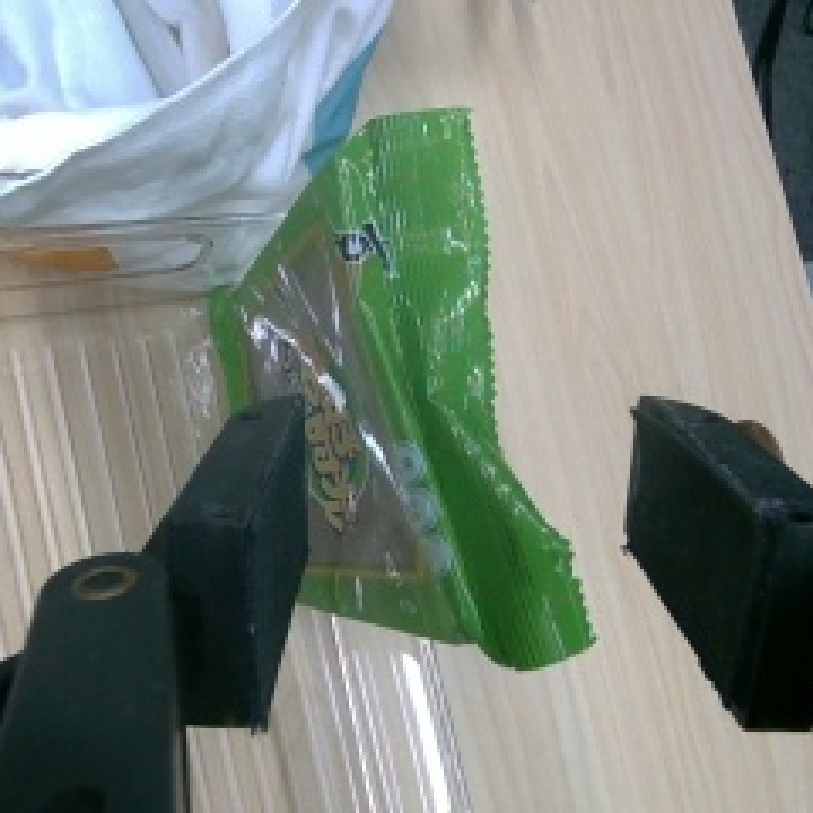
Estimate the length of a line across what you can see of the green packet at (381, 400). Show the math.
Actual size ≈ 10.4 cm
Edge pixels: (326, 167), (438, 638)
Size in the image = √((438 − 326)² + (638 − 167)²) = 484 px
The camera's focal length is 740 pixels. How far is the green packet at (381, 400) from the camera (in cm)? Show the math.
Depth = focal length × actual size / size in the image = 740 × 10.4 / 484 = 15.9 cm
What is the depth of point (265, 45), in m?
0.18
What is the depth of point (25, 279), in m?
0.25
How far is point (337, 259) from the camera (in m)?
0.16
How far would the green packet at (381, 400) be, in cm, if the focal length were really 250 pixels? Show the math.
Depth = focal length × actual size / size in the image = 250 × 10.4 / 484 = 5.4 cm
